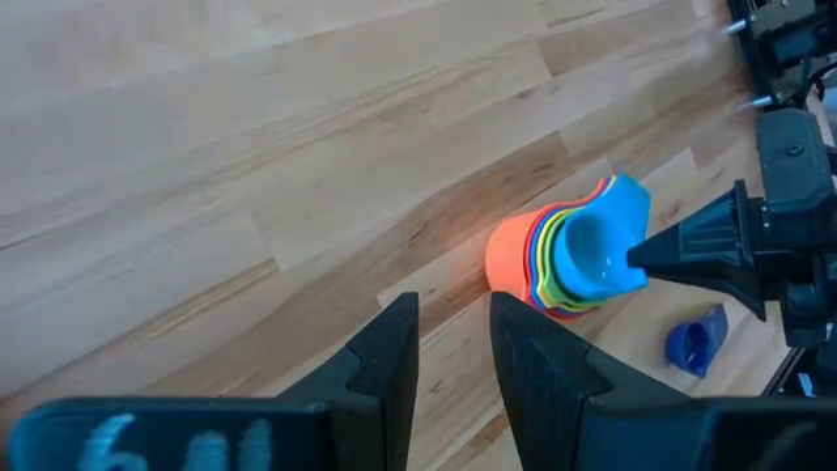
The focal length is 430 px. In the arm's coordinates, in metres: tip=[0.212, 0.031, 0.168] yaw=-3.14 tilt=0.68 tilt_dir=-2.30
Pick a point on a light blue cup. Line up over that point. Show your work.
Light blue cup: at (606, 228)
Going straight down, the gripper lands at: (300, 304)
Error right in the image ≈ 0.187 m
Error up in the image ≈ 0.052 m
Image right, in the arm's axes = (cos(yaw), sin(yaw)) = (cos(-3.14), sin(-3.14)) = (-1.000, -0.002)
Image up, in the arm's axes = (-sin(yaw), cos(yaw)) = (0.002, -1.000)
Move = error right · image right + error up · image up = 0.187 · (-1.000, -0.002) + 0.052 · (0.002, -1.000) = (-0.187, -0.052) m
New position = tip + move = (0.212, 0.031) + (-0.187, -0.052) = (0.025, -0.021) m
Length of the move = √((-0.187)² + (-0.052)²) = 0.194 m
Lined up before moving (within 0.02 m)? 0.194 ≥ 0.02, so no
